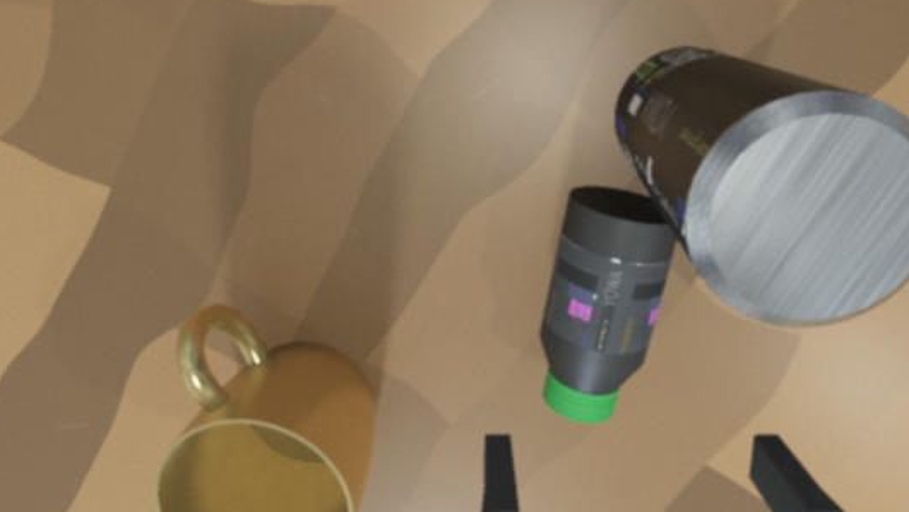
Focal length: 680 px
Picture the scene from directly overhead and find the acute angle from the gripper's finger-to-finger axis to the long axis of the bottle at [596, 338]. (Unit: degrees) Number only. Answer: 81
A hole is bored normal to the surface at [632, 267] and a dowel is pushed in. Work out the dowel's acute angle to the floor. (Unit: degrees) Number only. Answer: 80
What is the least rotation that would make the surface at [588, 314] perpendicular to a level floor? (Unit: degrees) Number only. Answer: 68
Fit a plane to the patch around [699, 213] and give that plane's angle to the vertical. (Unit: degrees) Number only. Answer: 45
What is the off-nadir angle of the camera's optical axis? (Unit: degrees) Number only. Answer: 22
